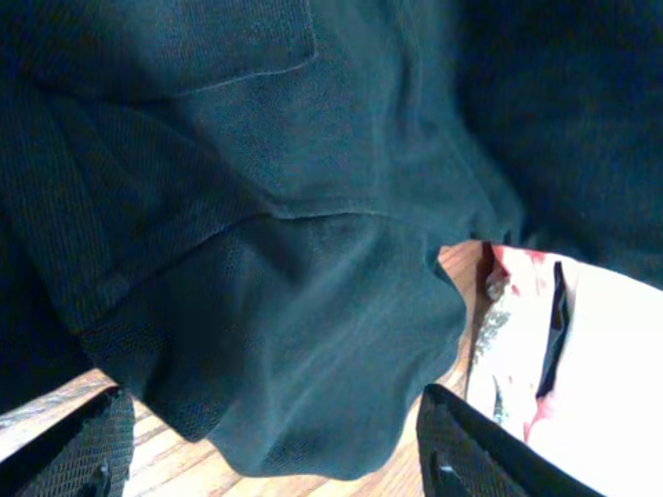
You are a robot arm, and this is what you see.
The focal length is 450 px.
Q1. does the tool need to go right to center on the black fabric near column 167, row 178
Answer yes or no.
A1. No

Q2. What's the remaining forward stroke to the black fabric near column 167, row 178? [centimetres] Use a full sentence.
A2. In the pointing direction, the distance still to close between the jaws and the black fabric near column 167, row 178 is 3.3 cm.

